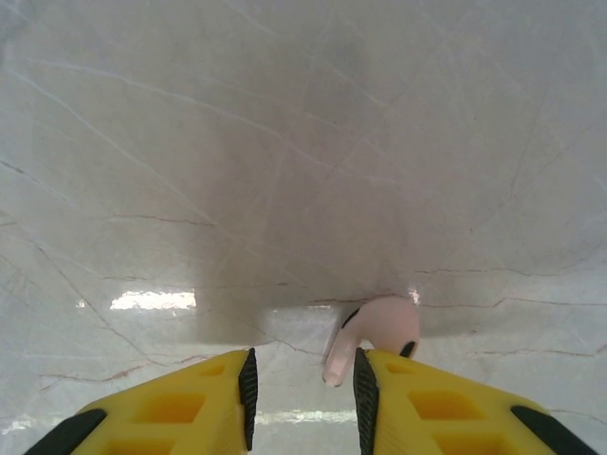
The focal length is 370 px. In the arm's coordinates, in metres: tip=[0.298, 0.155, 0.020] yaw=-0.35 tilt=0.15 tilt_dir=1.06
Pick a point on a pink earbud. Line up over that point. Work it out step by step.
Pink earbud: at (386, 321)
Spot straight below the gripper: (303, 344)
Error right in the picture ≈ 0.021 m
Error up in the picture ≈ 0.010 m
Picture right, in the arm's axes = (cos(yaw), sin(yaw)) = (cos(-0.35), sin(-0.35)) = (0.939, -0.343)
Picture up, in the arm's axes = (-sin(yaw), cos(yaw)) = (0.343, 0.939)
Move = error right × picture right + error up × picture up = 0.021 × (0.939, -0.343) + 0.010 × (0.343, 0.939) = (0.023, 0.002) m
Goal = tip + move = (0.298, 0.155) + (0.023, 0.002) = (0.321, 0.157) m
Distance to move = √(0.023² + 0.002²) = 0.023 m
Already lined up (within 0.02 m)? 0.023 ≥ 0.02, so no
